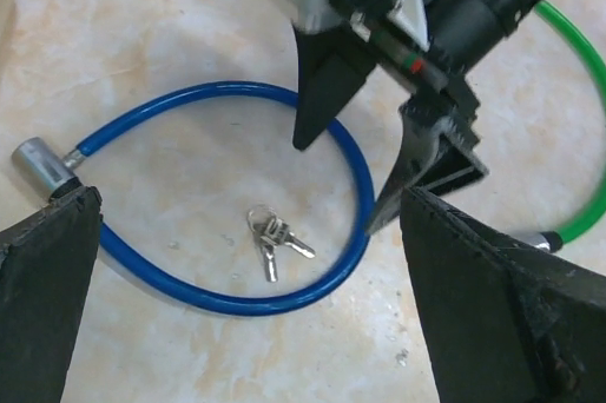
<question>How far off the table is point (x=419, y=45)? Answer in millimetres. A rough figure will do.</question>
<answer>175 mm</answer>
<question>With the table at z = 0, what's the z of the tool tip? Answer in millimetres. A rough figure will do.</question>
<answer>211 mm</answer>
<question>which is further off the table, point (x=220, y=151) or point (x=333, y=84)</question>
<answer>point (x=333, y=84)</answer>
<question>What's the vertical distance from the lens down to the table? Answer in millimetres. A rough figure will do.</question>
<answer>352 mm</answer>
